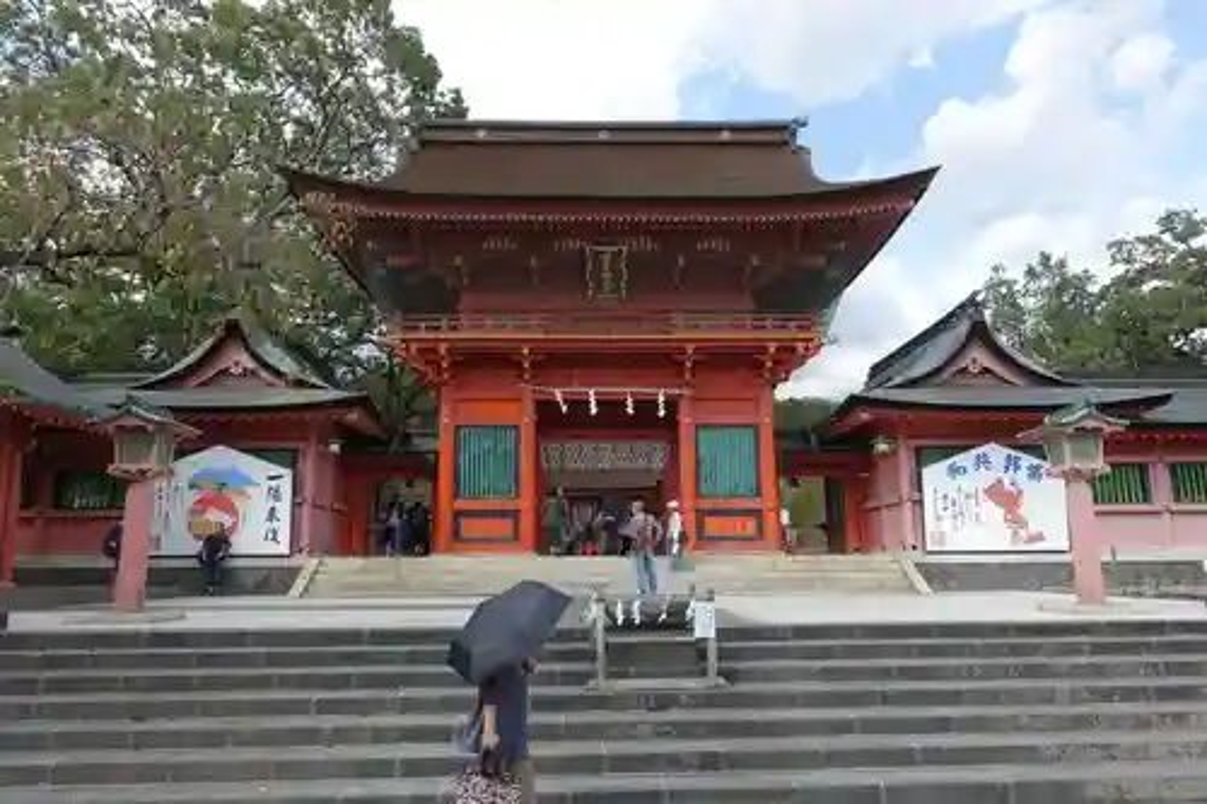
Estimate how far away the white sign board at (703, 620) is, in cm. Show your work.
Endpoints: (702, 601), (704, 639)
Actual size ≈ 36.3 cm
Apparent size = √((704 - 702)² + (639 - 601)²) = 38 px
Focal length ≈ 910 px
Depth = focal length · actual size / apparent size = 910 · 36.3 / 38 = 869.3 cm
